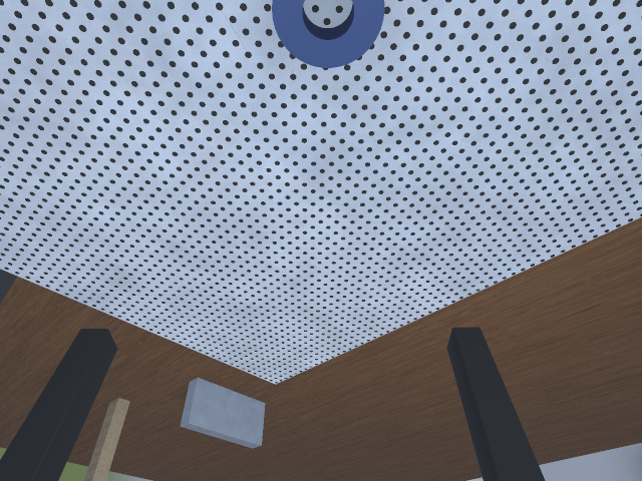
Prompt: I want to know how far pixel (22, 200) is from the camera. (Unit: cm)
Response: 40.2cm

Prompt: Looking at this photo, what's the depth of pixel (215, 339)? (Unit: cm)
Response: 58.6cm

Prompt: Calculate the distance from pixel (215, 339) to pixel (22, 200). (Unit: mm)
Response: 284mm

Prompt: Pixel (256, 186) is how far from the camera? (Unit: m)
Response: 0.391m

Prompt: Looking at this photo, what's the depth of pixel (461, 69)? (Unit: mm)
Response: 312mm

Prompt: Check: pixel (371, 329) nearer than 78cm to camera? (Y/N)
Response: Y

